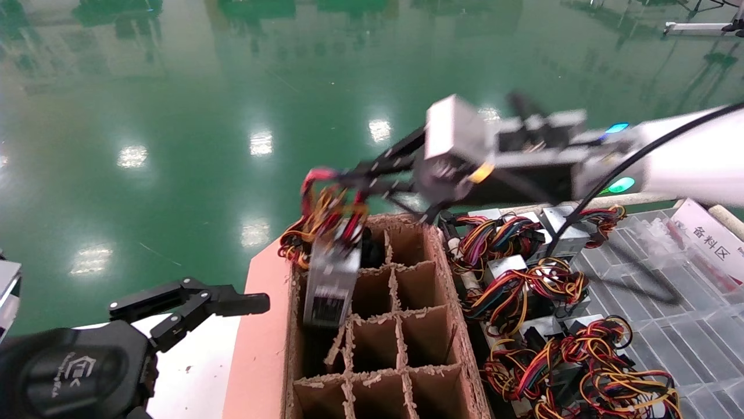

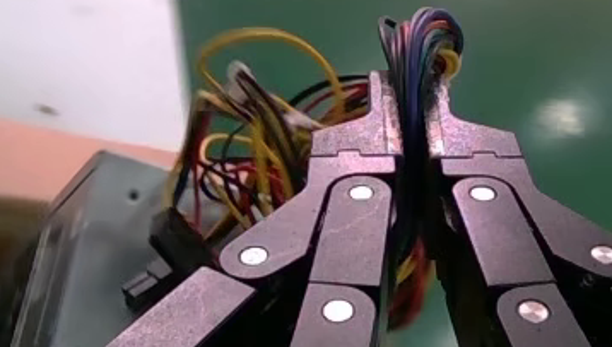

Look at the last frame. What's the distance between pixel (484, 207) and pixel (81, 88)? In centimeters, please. 65.2
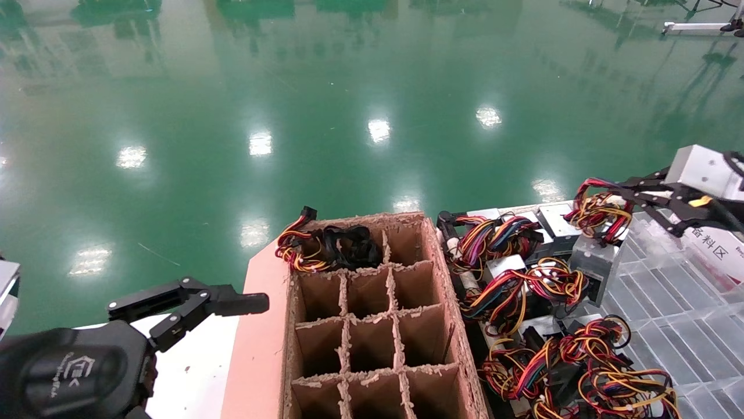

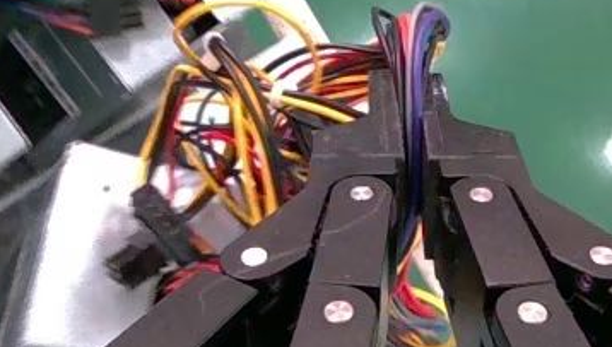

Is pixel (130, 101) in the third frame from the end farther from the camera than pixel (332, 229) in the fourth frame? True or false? true
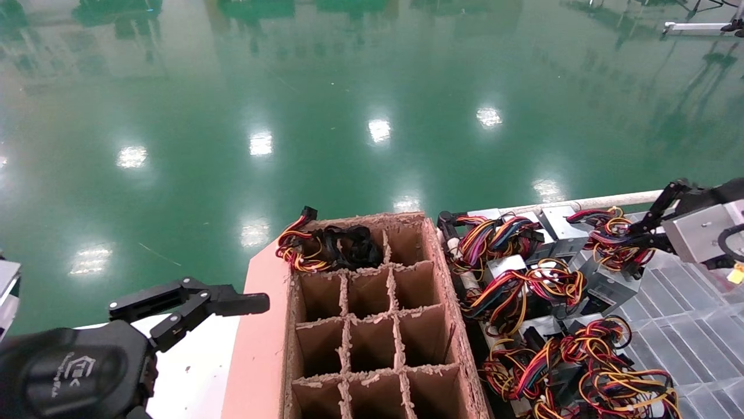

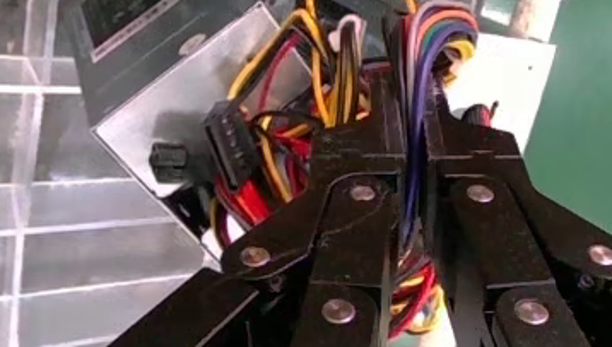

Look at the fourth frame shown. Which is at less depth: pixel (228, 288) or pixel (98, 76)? pixel (228, 288)
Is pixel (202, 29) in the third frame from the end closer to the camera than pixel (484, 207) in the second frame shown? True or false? false
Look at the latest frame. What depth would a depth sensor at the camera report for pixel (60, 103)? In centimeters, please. 40.5
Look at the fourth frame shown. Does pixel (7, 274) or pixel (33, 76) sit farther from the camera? pixel (7, 274)
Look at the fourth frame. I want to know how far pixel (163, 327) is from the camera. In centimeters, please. 9.3
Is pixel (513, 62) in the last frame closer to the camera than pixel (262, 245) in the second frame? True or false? false
